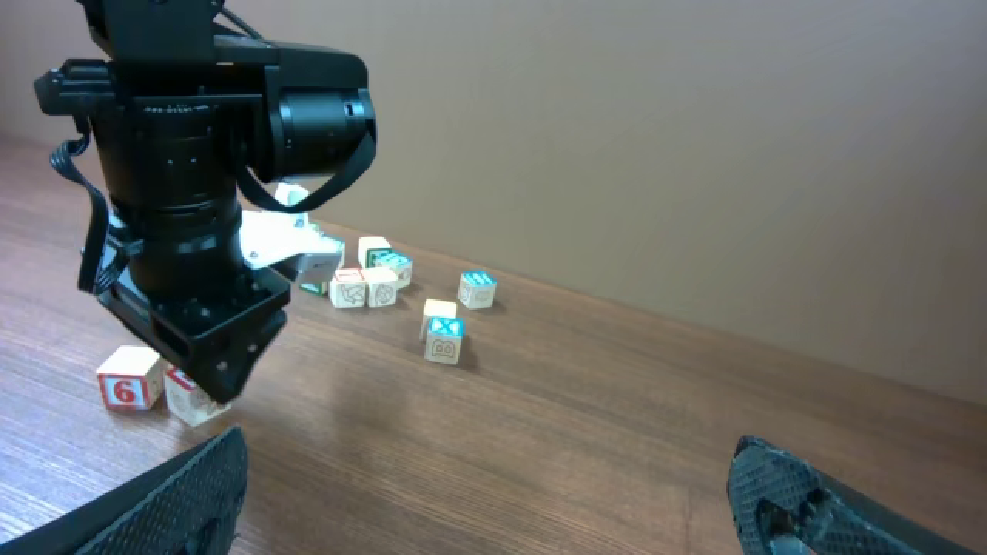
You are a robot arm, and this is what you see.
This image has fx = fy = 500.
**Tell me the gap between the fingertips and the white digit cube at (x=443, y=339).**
Approximately 35 cm

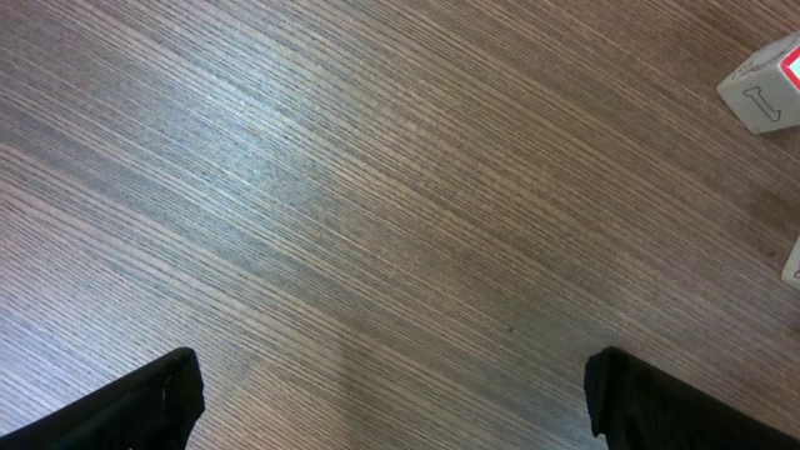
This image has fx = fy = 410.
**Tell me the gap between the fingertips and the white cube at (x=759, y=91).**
Approximately 20 cm

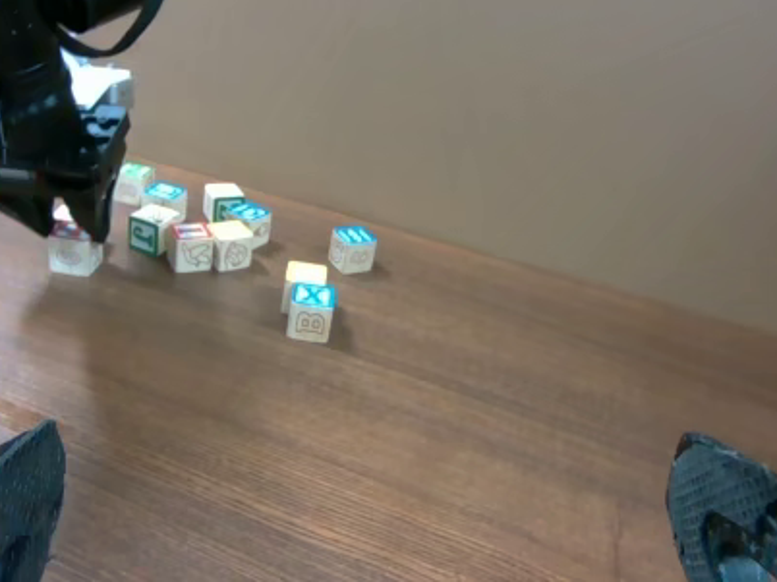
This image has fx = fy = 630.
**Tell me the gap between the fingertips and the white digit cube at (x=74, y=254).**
Approximately 43 cm

